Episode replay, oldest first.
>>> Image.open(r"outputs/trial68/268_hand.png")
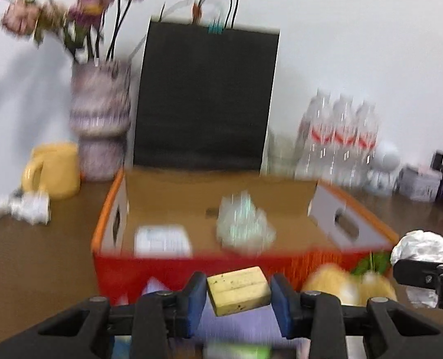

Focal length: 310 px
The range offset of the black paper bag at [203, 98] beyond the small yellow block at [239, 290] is 45 cm.
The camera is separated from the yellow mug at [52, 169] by 48 cm.
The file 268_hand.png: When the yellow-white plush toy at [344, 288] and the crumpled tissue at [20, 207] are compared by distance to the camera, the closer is the yellow-white plush toy.
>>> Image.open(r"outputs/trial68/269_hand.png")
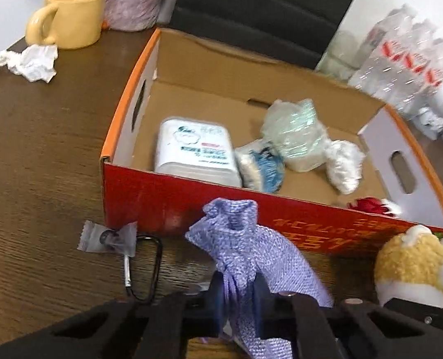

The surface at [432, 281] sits 17 cm from the camera.
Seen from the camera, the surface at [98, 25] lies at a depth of 39 cm.
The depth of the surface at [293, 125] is 30 cm.
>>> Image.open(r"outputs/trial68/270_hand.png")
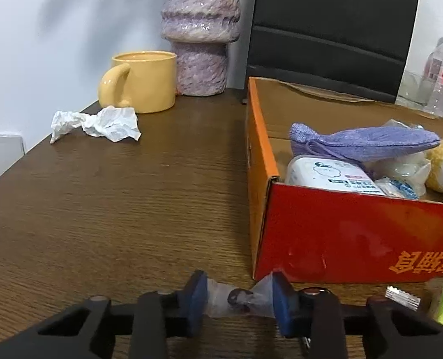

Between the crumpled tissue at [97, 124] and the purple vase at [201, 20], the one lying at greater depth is the purple vase.
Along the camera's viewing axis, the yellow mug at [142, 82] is 39 cm out.
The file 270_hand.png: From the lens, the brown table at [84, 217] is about 22 cm away.
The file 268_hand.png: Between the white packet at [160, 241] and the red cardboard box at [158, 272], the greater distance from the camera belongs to the white packet.
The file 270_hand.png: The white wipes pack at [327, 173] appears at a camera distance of 21 cm.
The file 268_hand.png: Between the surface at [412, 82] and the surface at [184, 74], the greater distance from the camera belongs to the surface at [412, 82].
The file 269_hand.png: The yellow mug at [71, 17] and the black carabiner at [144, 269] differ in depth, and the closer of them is the black carabiner.
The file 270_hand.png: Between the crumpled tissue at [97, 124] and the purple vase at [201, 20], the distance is 23 cm.
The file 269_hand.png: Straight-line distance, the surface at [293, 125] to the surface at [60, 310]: 26 cm.
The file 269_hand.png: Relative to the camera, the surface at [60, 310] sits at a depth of 17 cm.
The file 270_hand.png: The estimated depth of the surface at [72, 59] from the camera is 59 cm.
